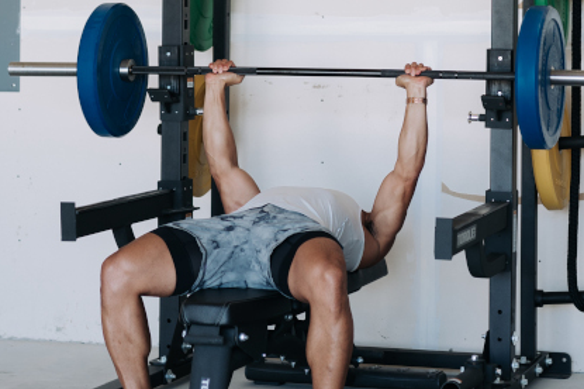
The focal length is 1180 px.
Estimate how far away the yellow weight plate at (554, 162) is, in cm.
348.8
